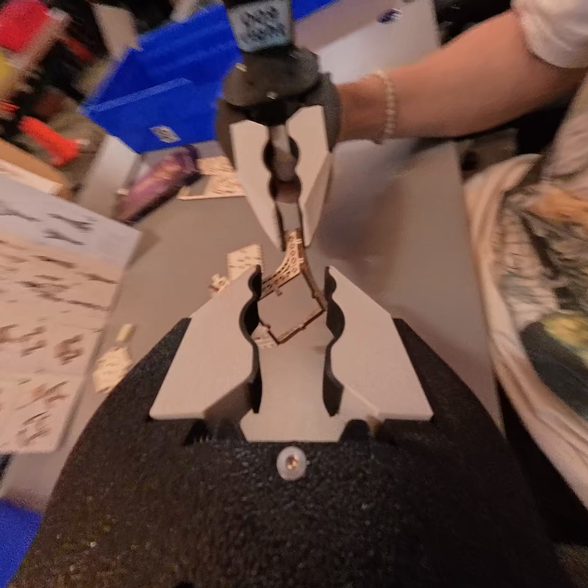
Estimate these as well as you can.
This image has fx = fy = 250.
Measured from the camera, the closer of the spot at pixel (x=232, y=344) and the spot at pixel (x=310, y=130) is the spot at pixel (x=232, y=344).
Relative to the camera, the spot at pixel (x=331, y=326) sits at a depth of 111 mm.
From the spot at pixel (x=331, y=326) to the spot at pixel (x=1, y=367) it is 447 mm.
